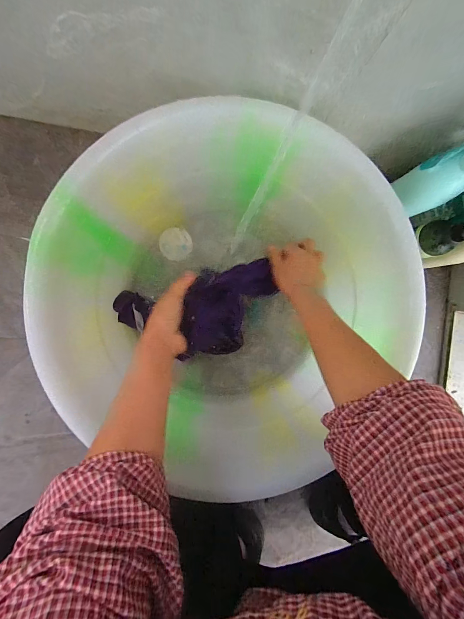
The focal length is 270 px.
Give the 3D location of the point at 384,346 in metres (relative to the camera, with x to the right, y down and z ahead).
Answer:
(0.242, 0.058, 0.434)

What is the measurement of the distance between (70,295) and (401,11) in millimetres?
474

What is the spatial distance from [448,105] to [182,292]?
1.409 feet

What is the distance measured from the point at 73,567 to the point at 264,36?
50.5 cm

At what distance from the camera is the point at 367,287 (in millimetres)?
457

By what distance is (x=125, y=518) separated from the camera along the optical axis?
230 millimetres

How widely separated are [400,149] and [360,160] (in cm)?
13.4

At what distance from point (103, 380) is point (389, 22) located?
53.4 cm

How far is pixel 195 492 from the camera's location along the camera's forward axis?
38.2cm

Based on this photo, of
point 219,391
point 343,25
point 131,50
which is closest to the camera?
point 343,25

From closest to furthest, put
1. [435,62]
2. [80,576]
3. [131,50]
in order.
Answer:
[80,576] < [435,62] < [131,50]

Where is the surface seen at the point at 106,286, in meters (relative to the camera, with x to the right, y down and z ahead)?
(-0.210, -0.038, 0.457)

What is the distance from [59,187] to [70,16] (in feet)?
0.57

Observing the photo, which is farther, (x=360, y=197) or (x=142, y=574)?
(x=360, y=197)

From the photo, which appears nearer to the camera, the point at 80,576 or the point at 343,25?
the point at 80,576

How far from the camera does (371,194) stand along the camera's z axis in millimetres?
401

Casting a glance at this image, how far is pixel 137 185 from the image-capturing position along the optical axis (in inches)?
16.65

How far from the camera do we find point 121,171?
0.39 meters

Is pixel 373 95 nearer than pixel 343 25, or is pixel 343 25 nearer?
pixel 343 25

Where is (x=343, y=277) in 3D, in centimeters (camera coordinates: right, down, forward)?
(20.7, -5.9, 50.6)

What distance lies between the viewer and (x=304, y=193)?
46.8 centimetres

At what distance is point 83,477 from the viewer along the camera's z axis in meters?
0.23

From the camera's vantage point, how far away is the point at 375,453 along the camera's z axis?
235 mm
